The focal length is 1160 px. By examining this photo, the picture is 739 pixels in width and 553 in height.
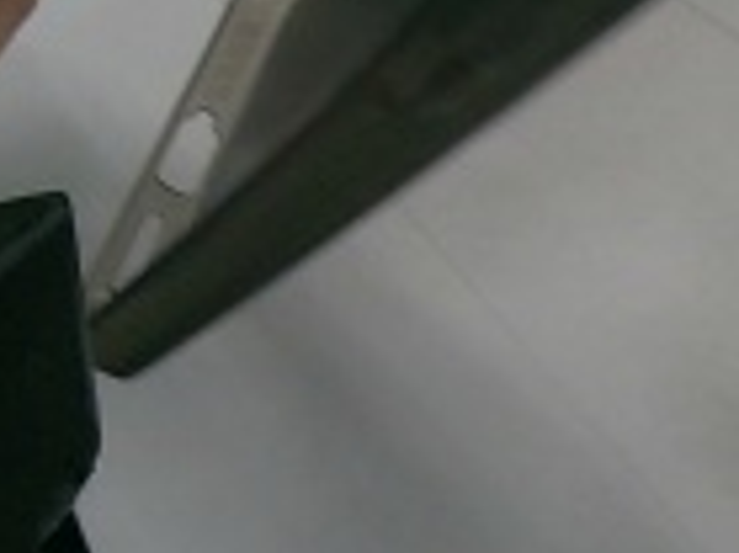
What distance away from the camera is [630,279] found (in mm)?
259

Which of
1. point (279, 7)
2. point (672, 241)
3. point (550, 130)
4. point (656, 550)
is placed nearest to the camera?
point (279, 7)

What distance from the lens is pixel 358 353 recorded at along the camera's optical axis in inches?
11.26

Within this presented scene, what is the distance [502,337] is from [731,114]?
3.04 inches

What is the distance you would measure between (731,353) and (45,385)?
0.18 m

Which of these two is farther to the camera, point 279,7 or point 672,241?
point 672,241

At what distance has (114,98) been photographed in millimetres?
386

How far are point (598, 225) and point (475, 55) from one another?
196 mm

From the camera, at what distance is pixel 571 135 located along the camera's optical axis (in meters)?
0.29

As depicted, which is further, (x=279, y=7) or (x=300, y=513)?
(x=300, y=513)

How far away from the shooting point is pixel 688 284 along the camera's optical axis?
251 millimetres

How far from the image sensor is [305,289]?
0.30m

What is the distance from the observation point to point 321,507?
0.27m

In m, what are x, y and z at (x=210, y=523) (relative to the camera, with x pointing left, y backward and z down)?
(0.035, -0.281, 0.056)

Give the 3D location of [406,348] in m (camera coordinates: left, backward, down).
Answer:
(-0.010, -0.280, 0.017)

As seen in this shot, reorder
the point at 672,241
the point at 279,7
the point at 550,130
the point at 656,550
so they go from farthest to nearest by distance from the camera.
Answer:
1. the point at 550,130
2. the point at 672,241
3. the point at 656,550
4. the point at 279,7

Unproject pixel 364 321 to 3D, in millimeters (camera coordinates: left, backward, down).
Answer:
(0, -290, 11)

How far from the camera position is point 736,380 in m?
0.23

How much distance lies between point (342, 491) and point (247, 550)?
0.99 inches

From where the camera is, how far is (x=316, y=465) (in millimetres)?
275

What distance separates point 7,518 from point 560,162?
22.1 cm
